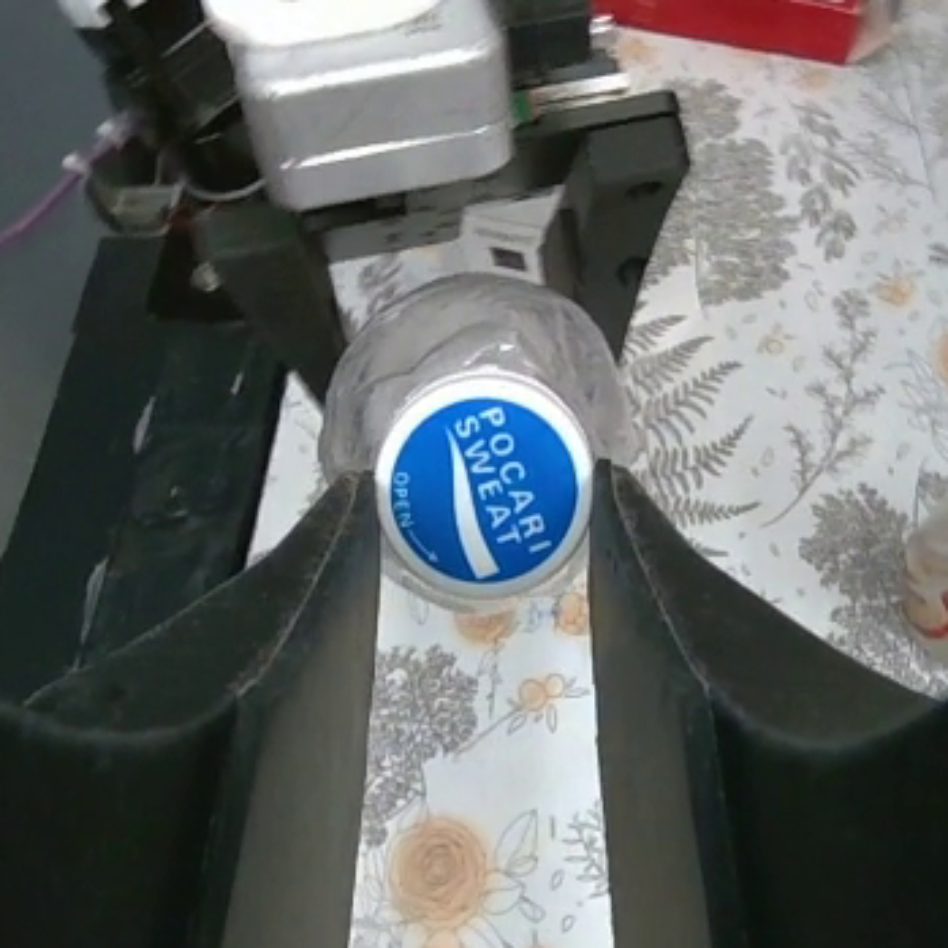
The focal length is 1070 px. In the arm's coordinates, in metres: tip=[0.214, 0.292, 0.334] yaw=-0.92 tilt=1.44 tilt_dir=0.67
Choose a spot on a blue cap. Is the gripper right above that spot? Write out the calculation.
Blue cap: pixel (484, 474)
Where the gripper would land: (488, 491)
Error right in the image ≈ 0.001 m
Error up in the image ≈ -0.003 m
Image right, in the arm's axes = (cos(yaw), sin(yaw)) = (cos(-0.92), sin(-0.92)) = (0.606, -0.796)
Image up, in the arm's axes = (-sin(yaw), cos(yaw)) = (0.796, 0.606)
Move = error right · image right + error up · image up = 0.001 · (0.606, -0.796) + (-0.003) · (0.796, 0.606) = (-0.002, -0.003) m
Target = tip + move = (0.214, 0.292) + (-0.002, -0.003) = (0.212, 0.289) m
Distance to move = √((-0.002)² + (-0.003)²) = 0.004 m
Lined up (within 0.02 m)? 0.004 < 0.02, so yes
